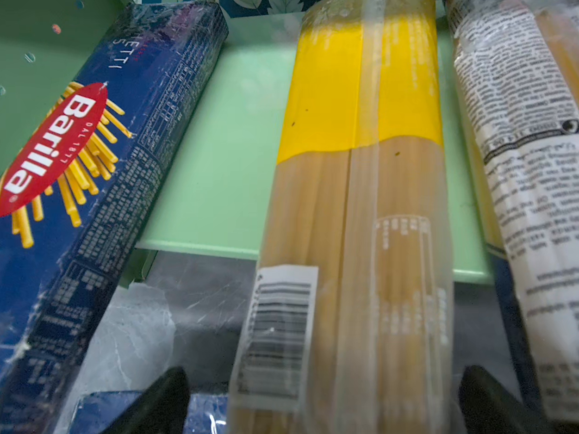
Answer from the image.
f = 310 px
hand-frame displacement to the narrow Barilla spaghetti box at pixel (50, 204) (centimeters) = left: 12, up: 3, forward: 6
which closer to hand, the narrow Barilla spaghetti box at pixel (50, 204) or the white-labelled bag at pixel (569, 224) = white-labelled bag
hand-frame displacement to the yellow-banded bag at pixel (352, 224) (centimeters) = right: 1, up: 3, forward: 3
